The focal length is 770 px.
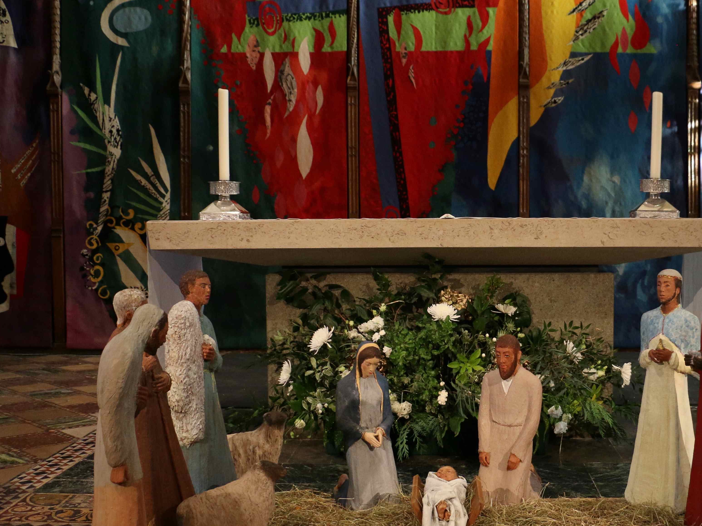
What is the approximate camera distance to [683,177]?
754 centimetres

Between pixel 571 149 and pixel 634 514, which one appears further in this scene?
pixel 571 149

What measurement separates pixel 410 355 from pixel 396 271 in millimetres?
832

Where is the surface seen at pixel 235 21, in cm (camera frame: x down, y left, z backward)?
(-243, 114, -808)

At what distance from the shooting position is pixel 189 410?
9.95 ft

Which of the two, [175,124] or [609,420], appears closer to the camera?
[609,420]

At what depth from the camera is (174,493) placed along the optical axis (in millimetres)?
2849

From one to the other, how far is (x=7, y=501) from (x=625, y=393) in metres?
4.08

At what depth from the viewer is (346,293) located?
14.8 feet

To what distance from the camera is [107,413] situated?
2351 mm

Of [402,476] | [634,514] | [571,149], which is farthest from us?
[571,149]

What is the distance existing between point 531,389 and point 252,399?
10.0 ft

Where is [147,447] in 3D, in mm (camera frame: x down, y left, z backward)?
(637, 691, -2699)

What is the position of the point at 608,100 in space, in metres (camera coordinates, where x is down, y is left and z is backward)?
(-1.65, -2.61, -7.63)

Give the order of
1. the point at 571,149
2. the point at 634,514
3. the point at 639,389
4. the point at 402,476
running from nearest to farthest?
the point at 634,514
the point at 402,476
the point at 639,389
the point at 571,149

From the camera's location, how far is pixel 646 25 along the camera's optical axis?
7.58m

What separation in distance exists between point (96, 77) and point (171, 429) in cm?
620

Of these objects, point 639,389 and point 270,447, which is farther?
point 639,389

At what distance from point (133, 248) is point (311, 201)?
6.19 ft

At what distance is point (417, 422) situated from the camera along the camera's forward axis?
3.93m

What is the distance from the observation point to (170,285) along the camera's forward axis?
3.44m

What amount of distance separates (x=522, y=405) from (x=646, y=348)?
561 millimetres

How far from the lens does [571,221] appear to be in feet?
10.5
